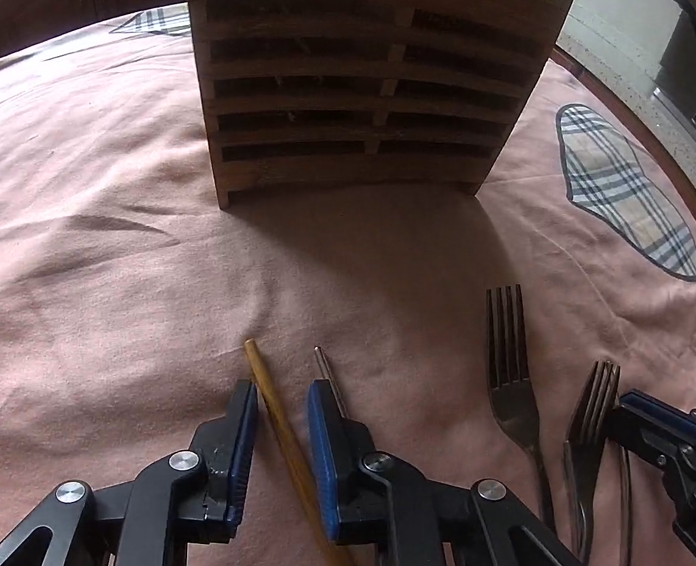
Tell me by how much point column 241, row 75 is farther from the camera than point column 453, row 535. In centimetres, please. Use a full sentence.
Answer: The depth gap between point column 453, row 535 and the farther point column 241, row 75 is 4.7 cm.
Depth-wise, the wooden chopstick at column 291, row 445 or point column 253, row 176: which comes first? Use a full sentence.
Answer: Comparing the wooden chopstick at column 291, row 445 with point column 253, row 176, the nearer to the camera is the wooden chopstick at column 291, row 445.
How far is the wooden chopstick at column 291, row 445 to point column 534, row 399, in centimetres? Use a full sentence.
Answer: The wooden chopstick at column 291, row 445 and point column 534, row 399 sit about 10.3 cm from each other.
